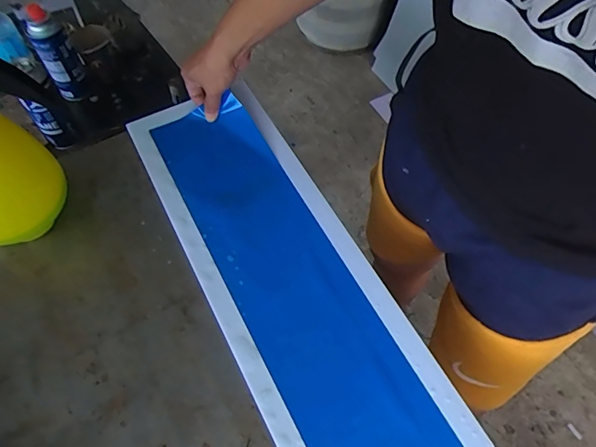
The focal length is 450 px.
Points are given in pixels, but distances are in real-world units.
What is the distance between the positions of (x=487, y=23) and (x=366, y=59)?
159.5cm

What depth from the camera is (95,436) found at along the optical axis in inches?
18.99

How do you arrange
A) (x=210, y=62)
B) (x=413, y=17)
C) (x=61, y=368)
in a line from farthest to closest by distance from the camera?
(x=413, y=17) → (x=210, y=62) → (x=61, y=368)

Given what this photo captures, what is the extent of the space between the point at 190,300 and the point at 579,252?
42.2 cm

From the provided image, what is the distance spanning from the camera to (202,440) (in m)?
0.48

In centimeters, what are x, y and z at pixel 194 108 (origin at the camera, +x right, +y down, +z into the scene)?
(-15.6, -17.4, 68.1)

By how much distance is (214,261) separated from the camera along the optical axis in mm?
578

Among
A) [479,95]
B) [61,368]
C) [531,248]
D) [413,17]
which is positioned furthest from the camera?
[413,17]

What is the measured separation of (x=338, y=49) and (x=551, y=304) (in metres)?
1.54

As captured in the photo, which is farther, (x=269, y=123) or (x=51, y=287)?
(x=269, y=123)

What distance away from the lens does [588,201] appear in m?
0.35

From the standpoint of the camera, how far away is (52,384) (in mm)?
504

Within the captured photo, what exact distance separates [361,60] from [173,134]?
1309 mm

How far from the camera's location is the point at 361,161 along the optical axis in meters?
1.58

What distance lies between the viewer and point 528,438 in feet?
3.79

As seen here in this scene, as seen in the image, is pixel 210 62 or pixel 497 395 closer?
pixel 210 62

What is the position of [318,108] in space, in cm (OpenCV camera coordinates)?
(7.4, -42.8, 167.5)

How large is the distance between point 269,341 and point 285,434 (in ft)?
0.33

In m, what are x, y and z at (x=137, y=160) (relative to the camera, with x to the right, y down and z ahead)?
(-0.231, -0.091, 0.647)

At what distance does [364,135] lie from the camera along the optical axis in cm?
163.4

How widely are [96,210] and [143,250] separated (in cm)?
9.6

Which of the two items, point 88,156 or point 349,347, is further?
point 88,156

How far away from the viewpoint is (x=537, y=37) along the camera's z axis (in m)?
0.27
